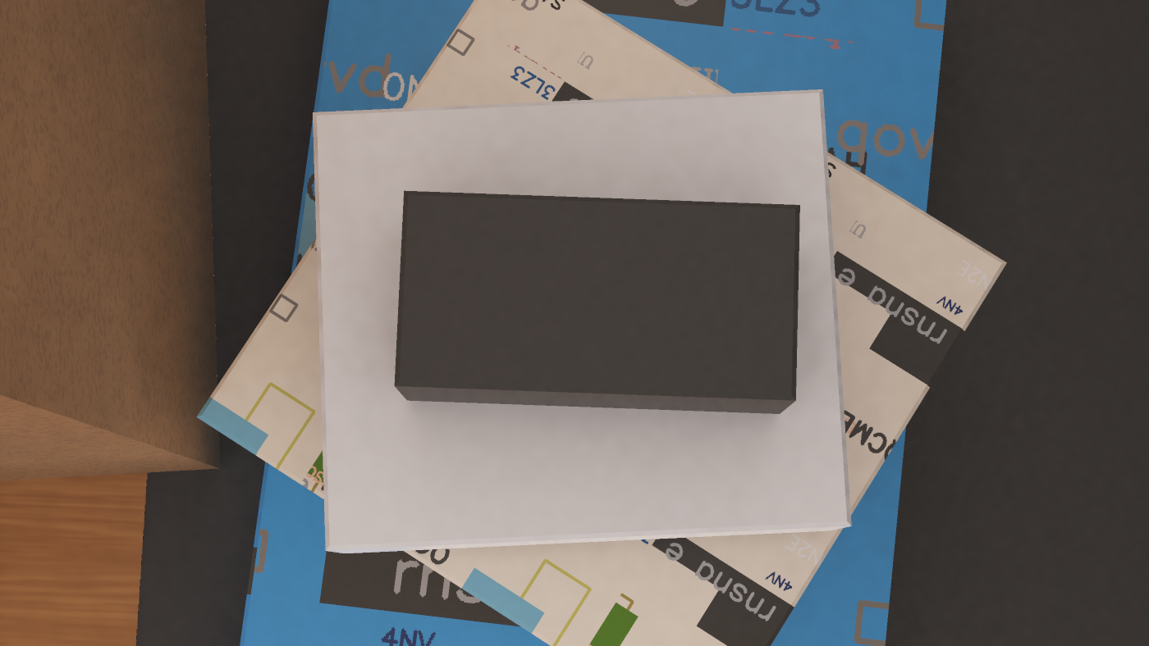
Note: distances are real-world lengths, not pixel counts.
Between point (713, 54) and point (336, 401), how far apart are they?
0.141 m

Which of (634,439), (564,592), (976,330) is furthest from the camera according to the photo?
(976,330)

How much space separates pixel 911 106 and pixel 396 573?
15.0 cm

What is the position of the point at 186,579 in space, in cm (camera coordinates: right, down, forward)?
(-8.6, 5.7, 43.5)

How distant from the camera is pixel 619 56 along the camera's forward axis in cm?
36.6

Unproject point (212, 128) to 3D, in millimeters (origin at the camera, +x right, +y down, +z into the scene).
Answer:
(-83, -45, 448)

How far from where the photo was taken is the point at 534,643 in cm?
41.0

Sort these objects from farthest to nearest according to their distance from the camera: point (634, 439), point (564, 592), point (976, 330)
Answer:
point (976, 330)
point (564, 592)
point (634, 439)

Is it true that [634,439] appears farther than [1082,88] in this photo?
No

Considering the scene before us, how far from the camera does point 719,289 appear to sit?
305 millimetres

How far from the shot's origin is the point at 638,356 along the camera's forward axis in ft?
0.995

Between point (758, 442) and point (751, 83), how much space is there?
12.3cm

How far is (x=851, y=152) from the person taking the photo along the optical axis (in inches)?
16.71

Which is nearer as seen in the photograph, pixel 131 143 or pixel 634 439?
pixel 634 439

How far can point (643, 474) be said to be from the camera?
1.071 feet

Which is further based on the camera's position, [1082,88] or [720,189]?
[1082,88]

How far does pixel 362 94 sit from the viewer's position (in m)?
0.426

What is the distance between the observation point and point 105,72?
34.5cm

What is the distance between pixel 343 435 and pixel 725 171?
0.079 meters

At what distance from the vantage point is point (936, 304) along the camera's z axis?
1.181ft

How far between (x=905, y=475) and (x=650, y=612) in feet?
0.349

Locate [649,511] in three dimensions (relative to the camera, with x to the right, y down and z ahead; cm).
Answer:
(1.3, 3.1, 32.6)
